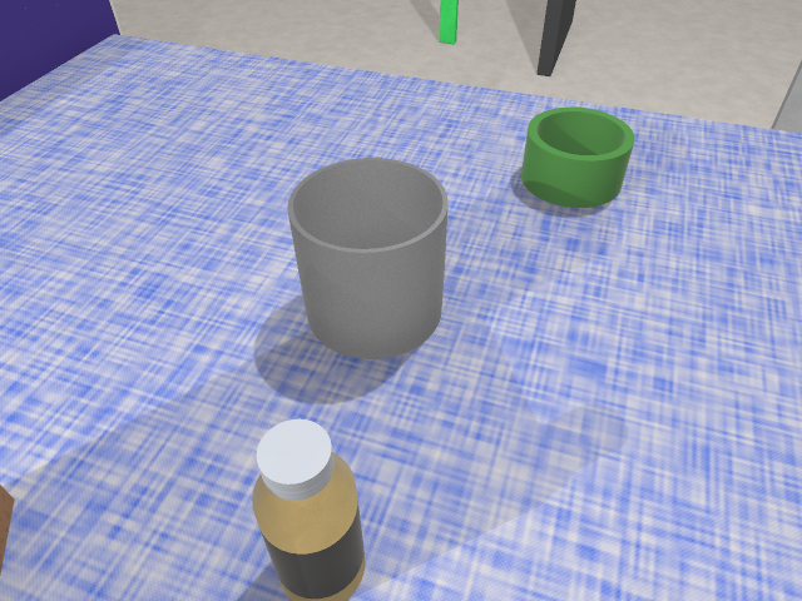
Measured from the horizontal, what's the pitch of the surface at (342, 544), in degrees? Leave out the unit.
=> 90
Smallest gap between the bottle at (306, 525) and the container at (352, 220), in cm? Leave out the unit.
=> 11.8
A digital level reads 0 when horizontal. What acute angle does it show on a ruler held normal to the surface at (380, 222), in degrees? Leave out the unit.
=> 0
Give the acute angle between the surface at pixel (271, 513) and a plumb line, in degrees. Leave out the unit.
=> 24
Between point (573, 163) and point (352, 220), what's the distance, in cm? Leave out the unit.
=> 19.6
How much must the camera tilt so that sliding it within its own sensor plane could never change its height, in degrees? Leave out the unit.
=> 45
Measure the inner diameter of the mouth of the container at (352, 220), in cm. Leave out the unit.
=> 9.5
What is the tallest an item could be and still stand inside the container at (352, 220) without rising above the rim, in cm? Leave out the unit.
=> 9.0
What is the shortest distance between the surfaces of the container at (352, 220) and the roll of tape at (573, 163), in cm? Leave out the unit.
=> 14.8
